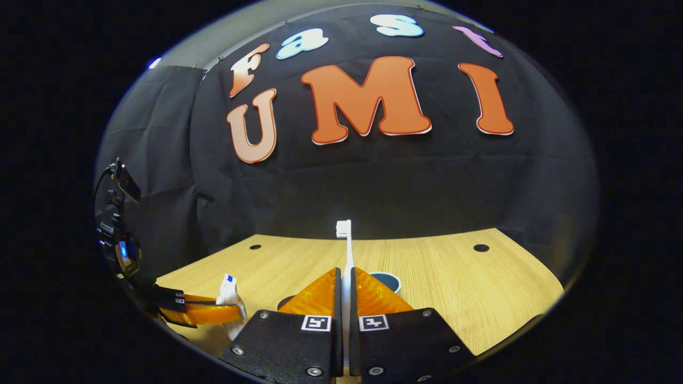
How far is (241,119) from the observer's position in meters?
0.525

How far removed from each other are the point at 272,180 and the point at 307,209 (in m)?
0.180

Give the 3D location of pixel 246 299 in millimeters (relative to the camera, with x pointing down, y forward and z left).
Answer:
(255, 264, 209)

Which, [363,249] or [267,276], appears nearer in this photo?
[267,276]

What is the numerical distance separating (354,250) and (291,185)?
0.323 meters

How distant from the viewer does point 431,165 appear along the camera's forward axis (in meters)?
0.438

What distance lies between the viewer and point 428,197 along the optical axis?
1.546 feet

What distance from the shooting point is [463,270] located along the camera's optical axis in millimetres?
279

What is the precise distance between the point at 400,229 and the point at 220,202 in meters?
0.691

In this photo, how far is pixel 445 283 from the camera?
25.8 centimetres

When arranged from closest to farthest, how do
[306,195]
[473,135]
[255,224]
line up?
[473,135] → [306,195] → [255,224]

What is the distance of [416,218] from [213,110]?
95.4 centimetres

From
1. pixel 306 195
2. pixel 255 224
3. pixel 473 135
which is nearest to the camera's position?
pixel 473 135

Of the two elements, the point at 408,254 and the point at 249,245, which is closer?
the point at 408,254

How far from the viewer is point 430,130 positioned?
1.322 ft

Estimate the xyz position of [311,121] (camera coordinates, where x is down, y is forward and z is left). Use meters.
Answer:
(-0.263, 0.477, 0.094)

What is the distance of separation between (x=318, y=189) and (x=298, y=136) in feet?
0.679

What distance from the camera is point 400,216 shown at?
1.682ft

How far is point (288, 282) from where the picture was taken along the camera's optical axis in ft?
1.131

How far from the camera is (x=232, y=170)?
583 millimetres

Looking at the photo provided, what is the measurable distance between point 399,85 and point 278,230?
29.15 inches

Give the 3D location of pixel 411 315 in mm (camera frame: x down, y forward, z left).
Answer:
(70, 62, -36)

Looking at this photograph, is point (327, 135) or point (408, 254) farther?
point (327, 135)
